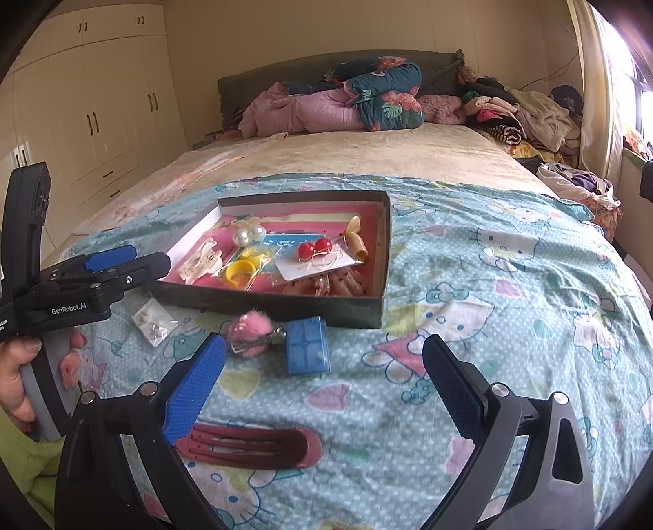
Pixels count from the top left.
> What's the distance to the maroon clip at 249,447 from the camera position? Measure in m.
The depth is 0.137 meters.
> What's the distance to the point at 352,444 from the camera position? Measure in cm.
About 13.6 centimeters.
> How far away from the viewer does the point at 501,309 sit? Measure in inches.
That's 7.5 inches.
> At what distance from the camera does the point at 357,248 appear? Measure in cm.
It's roughly 25.9 centimeters from the lens.
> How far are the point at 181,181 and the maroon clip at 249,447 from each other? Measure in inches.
That's roughly 33.7 inches.
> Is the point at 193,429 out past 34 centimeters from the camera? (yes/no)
no
